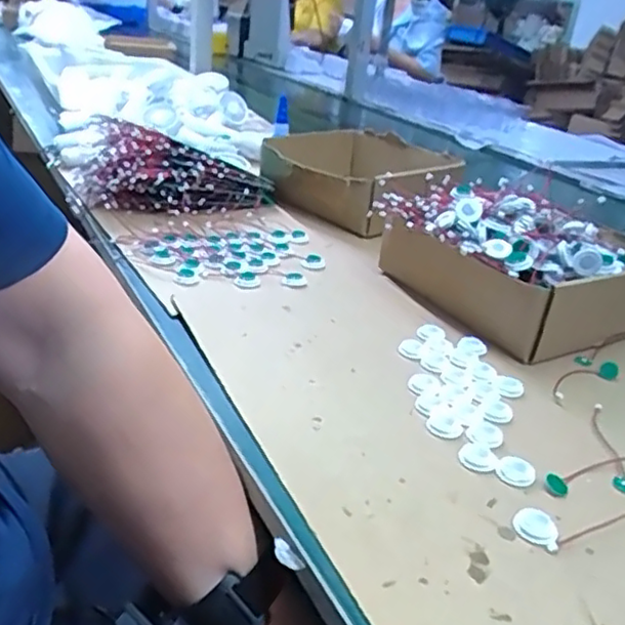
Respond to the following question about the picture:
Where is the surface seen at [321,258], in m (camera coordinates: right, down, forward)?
(0.009, -0.055, 0.676)

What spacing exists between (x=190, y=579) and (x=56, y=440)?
10.7cm

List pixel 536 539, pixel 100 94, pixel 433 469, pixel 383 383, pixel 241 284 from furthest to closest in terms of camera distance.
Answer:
pixel 100 94 → pixel 241 284 → pixel 383 383 → pixel 433 469 → pixel 536 539

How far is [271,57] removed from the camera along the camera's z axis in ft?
7.32

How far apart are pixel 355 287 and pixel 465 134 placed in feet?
3.01

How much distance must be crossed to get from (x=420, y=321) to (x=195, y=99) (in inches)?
28.23

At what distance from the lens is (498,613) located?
31.3cm

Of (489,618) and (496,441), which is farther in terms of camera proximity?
(496,441)

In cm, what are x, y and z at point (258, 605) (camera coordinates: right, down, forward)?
(-3.0, 16.2, 36.8)

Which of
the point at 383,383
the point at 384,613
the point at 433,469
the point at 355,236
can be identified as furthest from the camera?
the point at 355,236

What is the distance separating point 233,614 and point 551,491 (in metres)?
0.20

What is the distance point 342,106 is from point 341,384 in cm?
149.3

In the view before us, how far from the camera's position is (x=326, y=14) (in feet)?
8.95

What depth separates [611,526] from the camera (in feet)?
1.22

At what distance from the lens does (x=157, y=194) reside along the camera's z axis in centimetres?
75.4

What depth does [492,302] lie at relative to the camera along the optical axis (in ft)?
1.78

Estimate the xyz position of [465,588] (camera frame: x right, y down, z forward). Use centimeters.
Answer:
(7.5, 13.5, 32.4)

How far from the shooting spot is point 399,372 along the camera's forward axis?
500mm

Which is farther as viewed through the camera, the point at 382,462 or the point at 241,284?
the point at 241,284

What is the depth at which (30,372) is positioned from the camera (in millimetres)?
361

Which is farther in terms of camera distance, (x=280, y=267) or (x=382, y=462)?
(x=280, y=267)

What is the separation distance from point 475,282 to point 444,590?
0.948ft

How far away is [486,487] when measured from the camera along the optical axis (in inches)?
15.44
